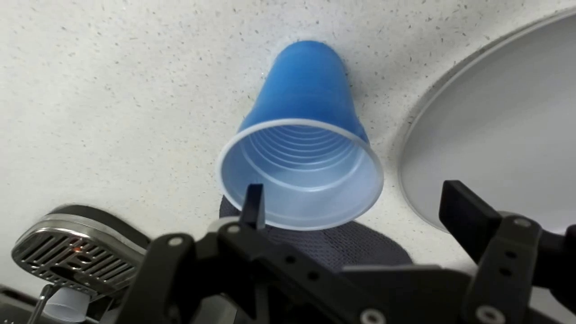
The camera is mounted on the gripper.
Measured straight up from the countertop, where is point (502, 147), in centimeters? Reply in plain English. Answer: Relative to the countertop, the height of point (502, 147) is 0.0 cm.
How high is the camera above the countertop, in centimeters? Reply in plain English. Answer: The lens's height over the countertop is 24.1 cm.
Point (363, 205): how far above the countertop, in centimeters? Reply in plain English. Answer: Point (363, 205) is 11.6 cm above the countertop.
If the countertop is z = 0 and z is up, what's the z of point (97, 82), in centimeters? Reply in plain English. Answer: Relative to the countertop, the height of point (97, 82) is 0.0 cm.
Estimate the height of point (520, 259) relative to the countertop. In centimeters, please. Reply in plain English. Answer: Relative to the countertop, the height of point (520, 259) is 19.2 cm.
